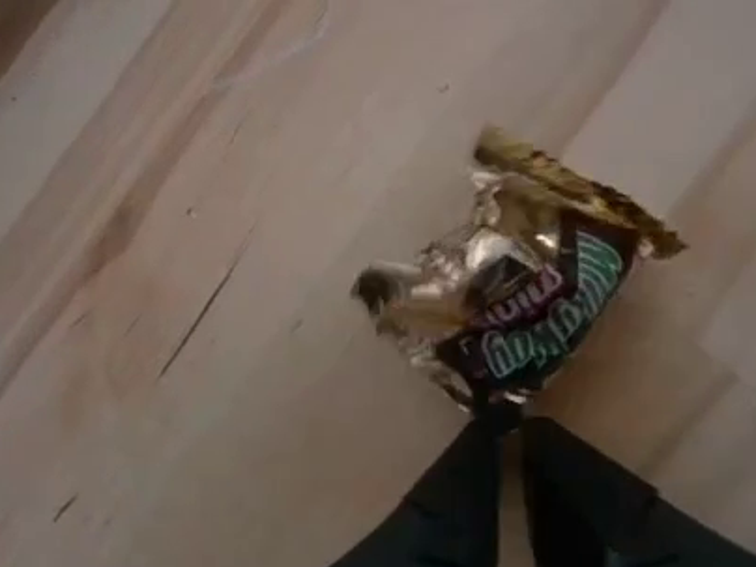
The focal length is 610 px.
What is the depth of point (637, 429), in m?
0.09
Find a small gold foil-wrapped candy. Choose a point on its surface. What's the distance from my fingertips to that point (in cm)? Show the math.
Where the fingertips would meet: pixel (503, 448), depth ≈ 11.0 cm
Small gold foil-wrapped candy: pixel (487, 309), depth ≈ 8.6 cm
Forward = object depth − fingertip depth = 8.6 − 11.0 = -2.4 cm
Right of the fingertips ≈ -0.4 cm
Down from the fingertips ≈ -2.4 cm
Total distance = √(forward² + right² + down²) = √((-2.4)² + (-0.4)² + (-2.4)²) = 3.4 cm
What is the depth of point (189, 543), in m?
0.11
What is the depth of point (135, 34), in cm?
11.7
